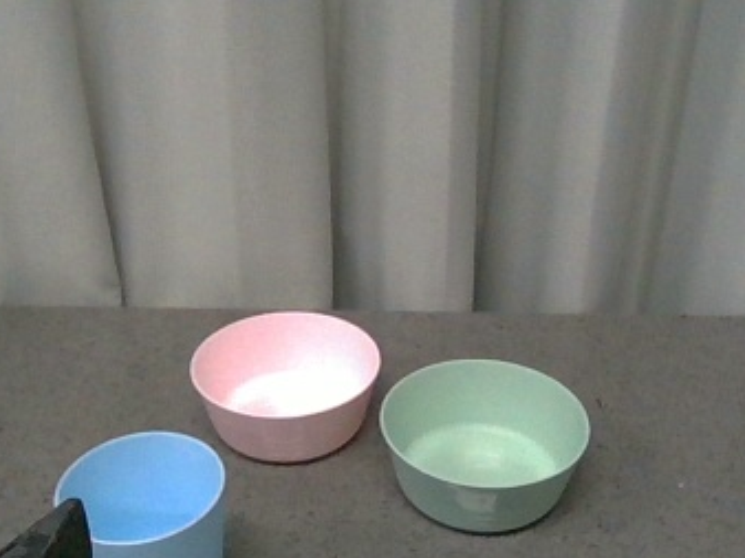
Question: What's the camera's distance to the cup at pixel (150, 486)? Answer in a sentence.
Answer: The estimated depth of the cup at pixel (150, 486) from the camera is 17.5 inches.

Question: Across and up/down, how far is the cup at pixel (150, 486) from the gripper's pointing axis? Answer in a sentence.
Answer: To line the gripper up with the cup at pixel (150, 486) in its own frame, it should move 4.5 inches left and 8.8 inches down.

